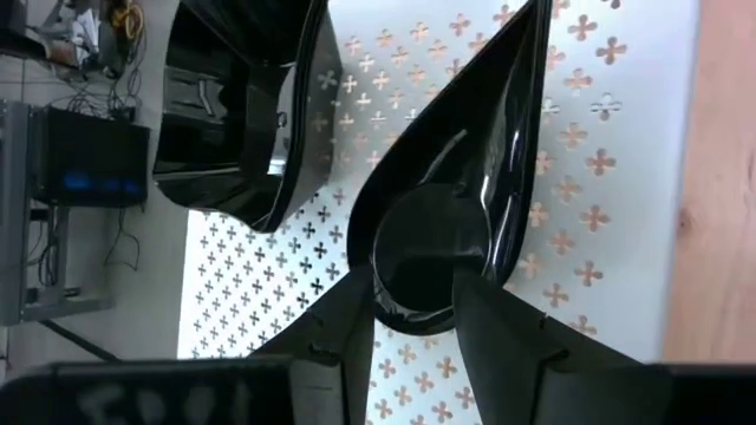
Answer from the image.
1. After going 4 centimetres forward, am I still short of the black teardrop plate at (440,213)?
No.
